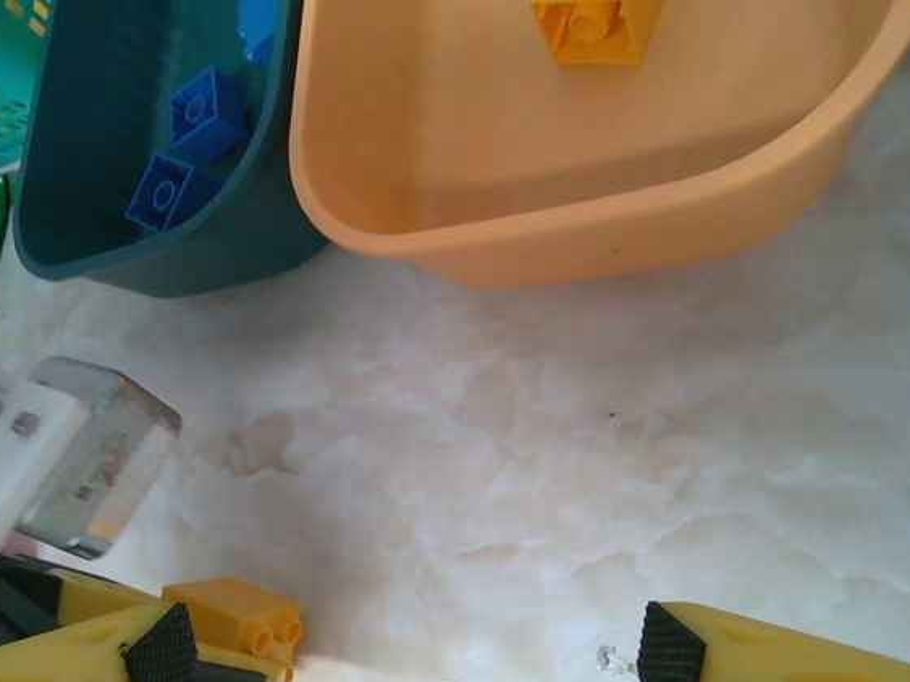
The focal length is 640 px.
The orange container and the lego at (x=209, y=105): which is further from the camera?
I think the lego.
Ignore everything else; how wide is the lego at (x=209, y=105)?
Approximately 4.0 cm.
